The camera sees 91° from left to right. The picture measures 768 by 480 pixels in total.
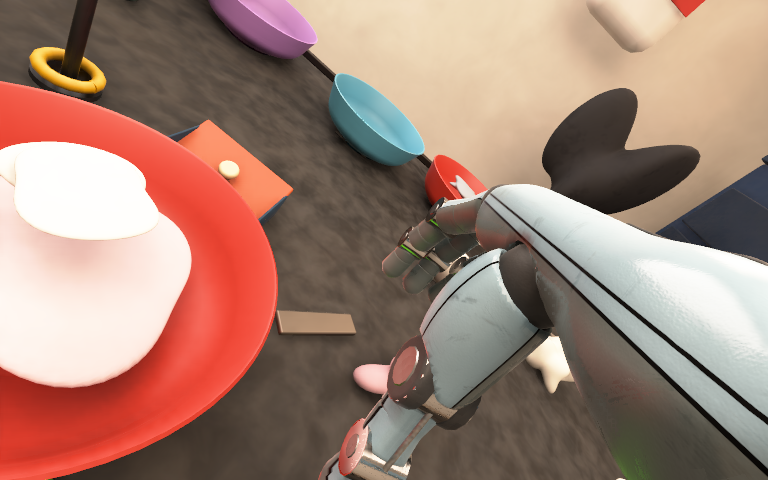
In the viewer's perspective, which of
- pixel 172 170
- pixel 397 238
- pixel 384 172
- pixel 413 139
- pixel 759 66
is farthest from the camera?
pixel 759 66

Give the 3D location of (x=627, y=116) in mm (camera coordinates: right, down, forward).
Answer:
(950, -482, 1469)

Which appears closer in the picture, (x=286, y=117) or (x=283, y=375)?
(x=283, y=375)

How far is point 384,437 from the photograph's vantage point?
0.121 m

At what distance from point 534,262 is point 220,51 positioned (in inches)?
32.92

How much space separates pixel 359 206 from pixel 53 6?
521 millimetres

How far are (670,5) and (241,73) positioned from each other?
1.762 m

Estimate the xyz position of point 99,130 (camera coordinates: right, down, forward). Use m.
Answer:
(-0.259, -0.100, 0.343)

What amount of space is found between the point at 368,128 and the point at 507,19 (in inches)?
66.13

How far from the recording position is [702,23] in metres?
1.821

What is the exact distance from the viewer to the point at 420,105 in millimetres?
2274

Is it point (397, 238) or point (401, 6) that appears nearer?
point (397, 238)

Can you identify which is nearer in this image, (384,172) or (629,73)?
(384,172)

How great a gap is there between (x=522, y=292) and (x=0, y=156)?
0.284 metres

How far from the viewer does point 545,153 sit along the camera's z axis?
1667mm

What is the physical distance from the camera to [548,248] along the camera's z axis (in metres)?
0.094

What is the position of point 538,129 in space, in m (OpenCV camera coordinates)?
(0.904, -0.646, 2.202)

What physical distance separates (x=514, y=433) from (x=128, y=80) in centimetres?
76.0

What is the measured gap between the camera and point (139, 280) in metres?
0.281

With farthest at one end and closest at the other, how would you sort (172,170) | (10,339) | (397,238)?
(397,238) → (172,170) → (10,339)

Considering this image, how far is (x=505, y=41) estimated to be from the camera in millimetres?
2026

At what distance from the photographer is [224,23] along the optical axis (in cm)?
78.8

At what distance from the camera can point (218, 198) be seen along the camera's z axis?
1.253 feet
